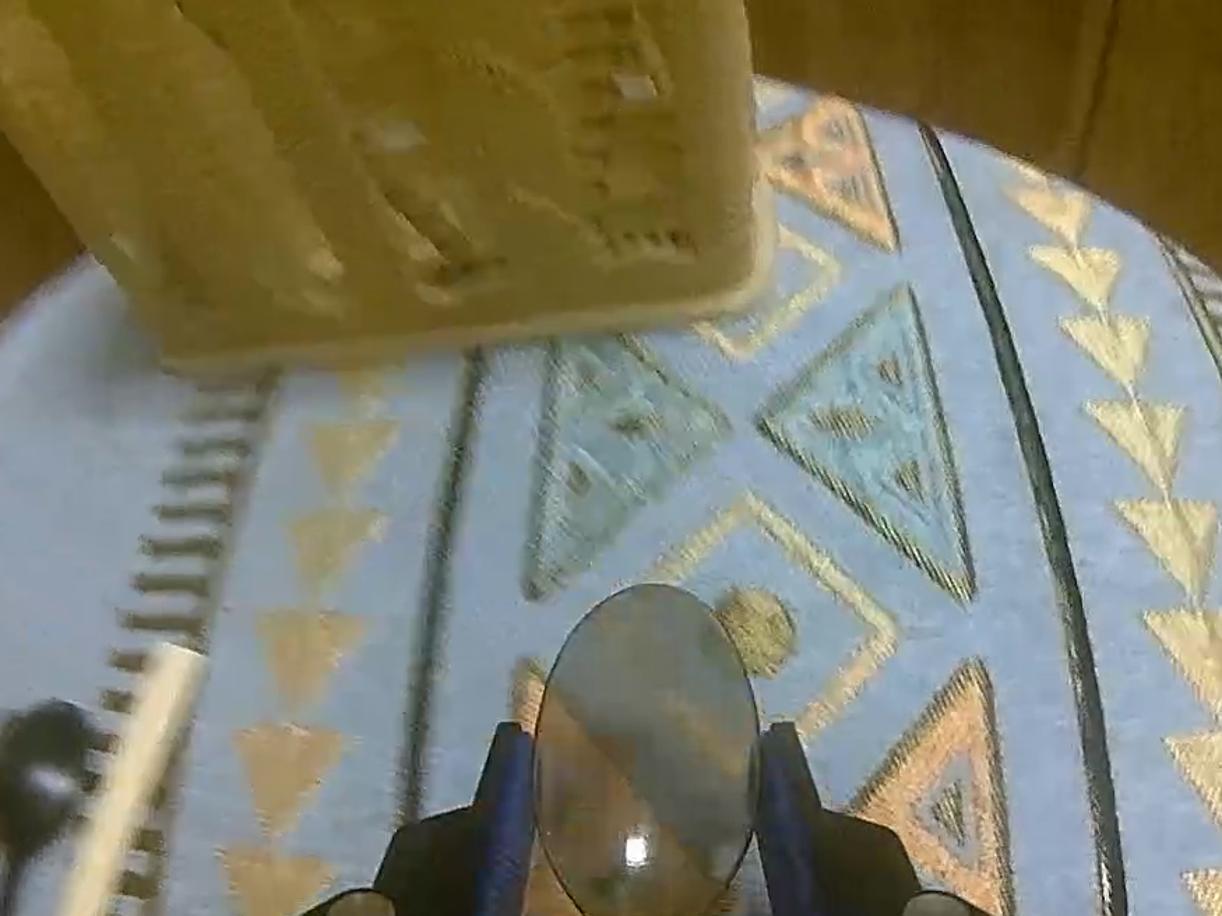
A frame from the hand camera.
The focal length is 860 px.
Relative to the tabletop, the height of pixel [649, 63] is 7.3 cm.
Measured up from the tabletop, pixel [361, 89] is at 7.9 cm.
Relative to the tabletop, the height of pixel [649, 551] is 0.0 cm.
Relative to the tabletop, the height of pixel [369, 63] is 8.5 cm.
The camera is 15.4 cm above the tabletop.
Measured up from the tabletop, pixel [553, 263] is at 2.3 cm.
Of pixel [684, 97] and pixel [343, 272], pixel [343, 272] is lower.
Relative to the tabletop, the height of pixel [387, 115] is 7.1 cm.
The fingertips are 2.5 cm off the tabletop.
